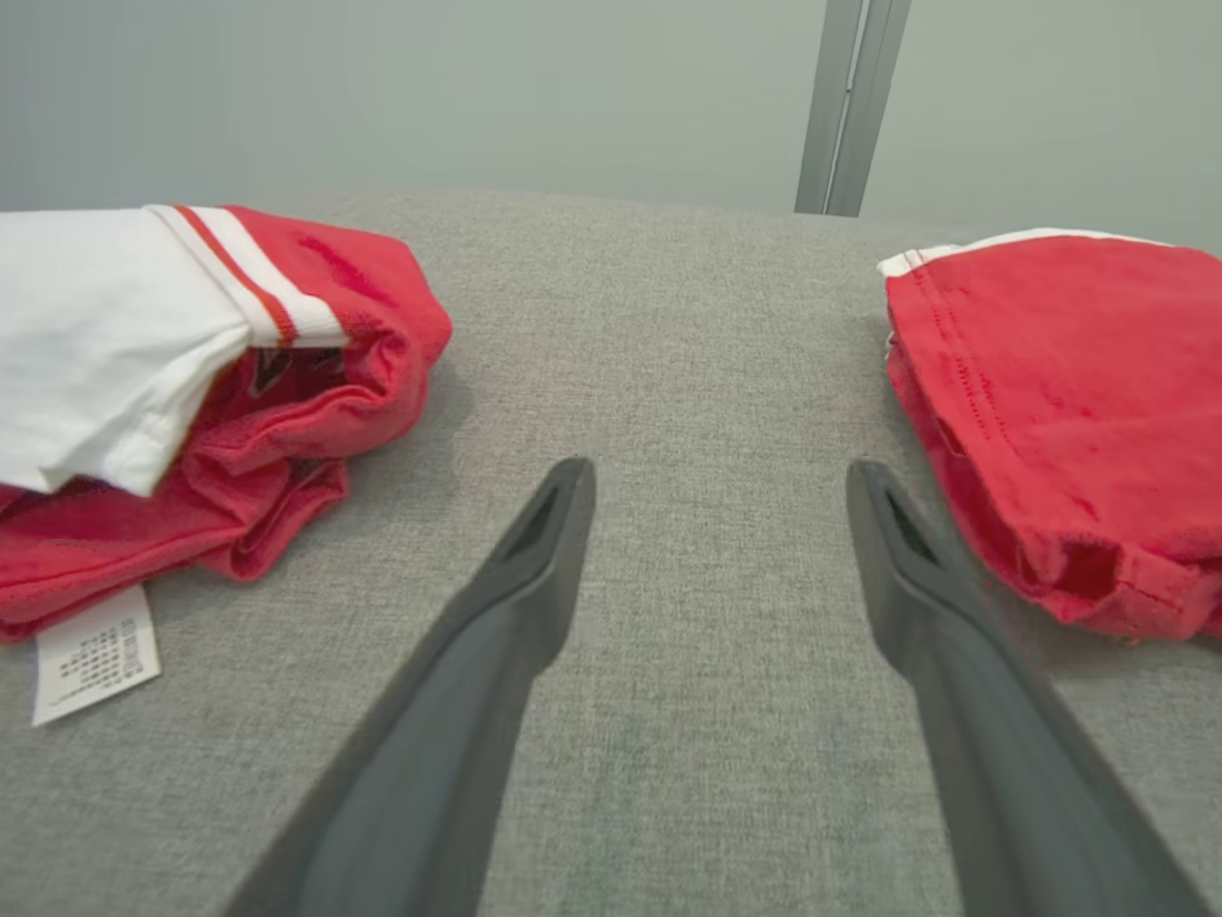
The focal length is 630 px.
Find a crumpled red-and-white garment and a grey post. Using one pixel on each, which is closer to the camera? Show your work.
Crumpled red-and-white garment: at (196, 350), depth ≈ 14.1 cm
Grey post: at (833, 104), depth ≈ 61.9 cm
Comparison: 14.1 < 61.9
Closer: crumpled red-and-white garment
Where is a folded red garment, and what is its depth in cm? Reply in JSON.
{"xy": [1168, 429], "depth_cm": 15.5}
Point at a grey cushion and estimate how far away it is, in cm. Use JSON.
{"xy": [677, 323], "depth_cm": 26.4}
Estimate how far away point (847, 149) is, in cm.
64.7
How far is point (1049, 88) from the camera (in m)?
0.598
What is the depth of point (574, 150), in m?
0.650
